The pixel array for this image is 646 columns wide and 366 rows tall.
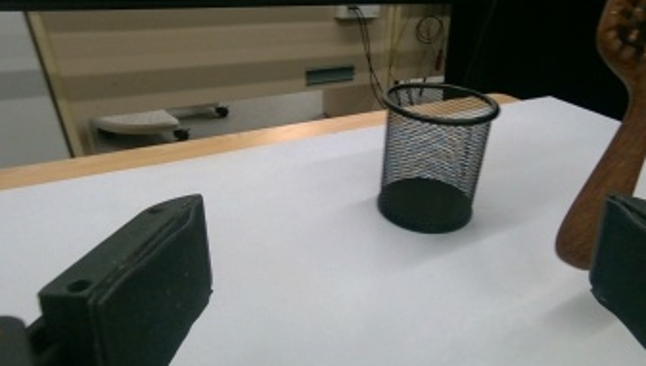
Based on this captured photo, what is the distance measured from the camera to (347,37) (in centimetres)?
159.2

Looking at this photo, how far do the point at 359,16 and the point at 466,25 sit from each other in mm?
401

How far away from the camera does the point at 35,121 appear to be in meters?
1.259

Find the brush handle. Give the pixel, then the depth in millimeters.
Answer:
(620, 165), 215 millimeters

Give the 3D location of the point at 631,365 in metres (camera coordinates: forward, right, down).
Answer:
(0.217, 0.172, 0.102)

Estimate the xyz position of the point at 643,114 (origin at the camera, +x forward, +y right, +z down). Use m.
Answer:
(0.214, 0.176, -0.038)

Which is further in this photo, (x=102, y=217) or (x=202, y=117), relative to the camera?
(x=202, y=117)

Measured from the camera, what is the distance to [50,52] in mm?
1224

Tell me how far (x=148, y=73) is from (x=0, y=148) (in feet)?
1.486

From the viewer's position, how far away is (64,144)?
4.338ft

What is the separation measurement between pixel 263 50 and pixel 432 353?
4.611 feet

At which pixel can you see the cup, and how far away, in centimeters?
(436, 158), 29.7 centimeters

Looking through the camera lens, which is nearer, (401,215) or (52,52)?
(401,215)

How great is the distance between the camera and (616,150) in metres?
0.218

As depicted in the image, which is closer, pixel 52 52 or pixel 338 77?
pixel 52 52

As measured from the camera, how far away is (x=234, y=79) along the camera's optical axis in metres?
1.495

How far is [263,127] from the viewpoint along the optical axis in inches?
83.43

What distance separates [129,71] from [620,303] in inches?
57.87

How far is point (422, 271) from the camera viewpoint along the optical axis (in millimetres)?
289
